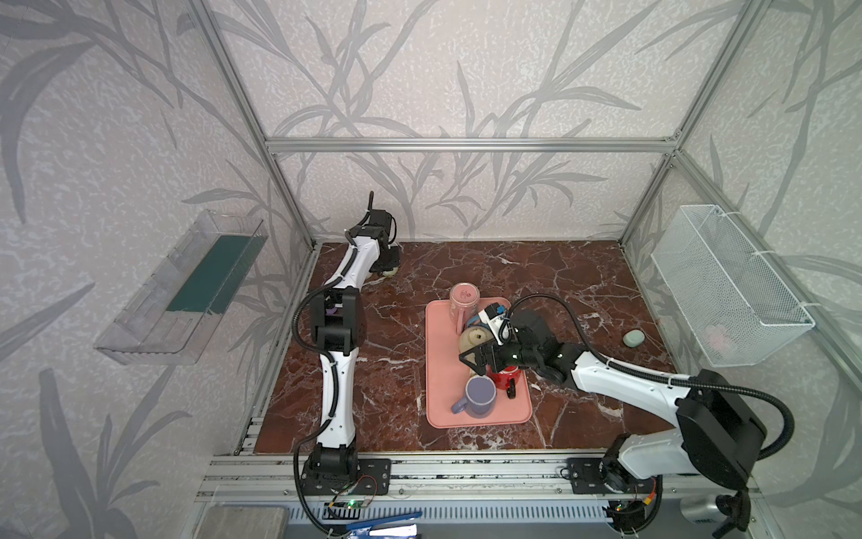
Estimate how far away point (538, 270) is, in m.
1.16
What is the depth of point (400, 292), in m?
1.10
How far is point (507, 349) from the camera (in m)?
0.74
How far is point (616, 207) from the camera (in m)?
1.18
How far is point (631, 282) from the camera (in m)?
1.14
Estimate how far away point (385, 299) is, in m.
1.08
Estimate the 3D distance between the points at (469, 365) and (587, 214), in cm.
76.5
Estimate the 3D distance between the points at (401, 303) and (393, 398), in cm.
30.1
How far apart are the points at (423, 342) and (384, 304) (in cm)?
19.1
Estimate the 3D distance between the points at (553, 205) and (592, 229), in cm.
20.6
